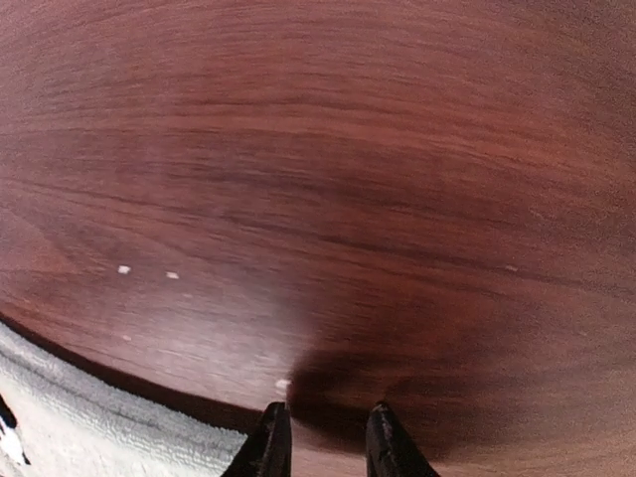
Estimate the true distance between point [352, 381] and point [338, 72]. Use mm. 89 mm
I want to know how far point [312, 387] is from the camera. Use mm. 96 mm
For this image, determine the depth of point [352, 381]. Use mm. 94 mm
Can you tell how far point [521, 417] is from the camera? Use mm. 86 mm
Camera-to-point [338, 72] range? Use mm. 87 mm
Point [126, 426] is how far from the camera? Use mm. 105 mm
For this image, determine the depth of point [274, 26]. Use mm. 88 mm
